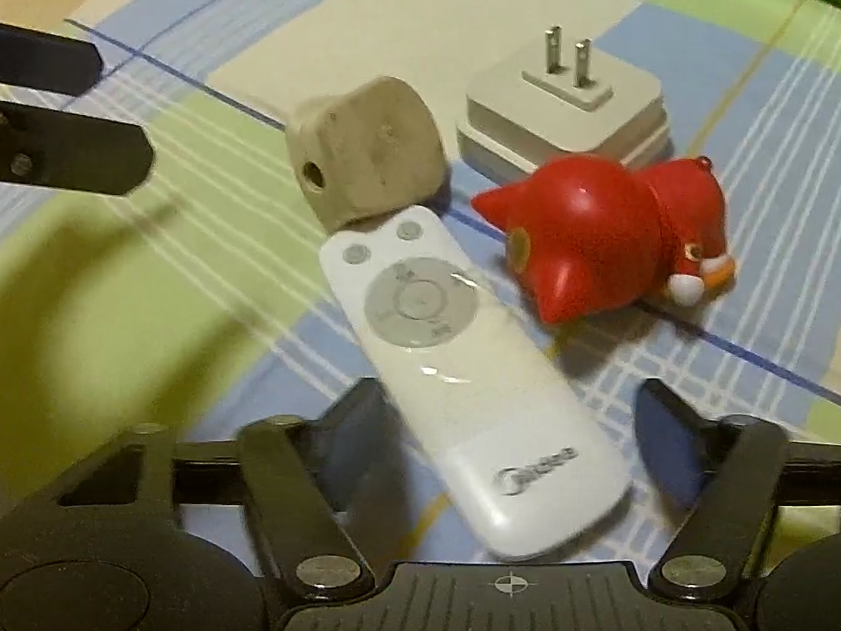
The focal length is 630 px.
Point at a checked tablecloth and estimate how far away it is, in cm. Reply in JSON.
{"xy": [196, 300], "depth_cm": 18.8}
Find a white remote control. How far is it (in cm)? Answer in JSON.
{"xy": [467, 392], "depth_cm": 15.4}
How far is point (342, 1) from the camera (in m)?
0.315
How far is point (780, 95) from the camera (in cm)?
25.5
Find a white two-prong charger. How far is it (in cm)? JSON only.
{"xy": [567, 121], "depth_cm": 19.9}
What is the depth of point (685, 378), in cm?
16.9
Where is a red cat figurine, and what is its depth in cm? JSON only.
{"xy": [608, 242], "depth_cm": 15.8}
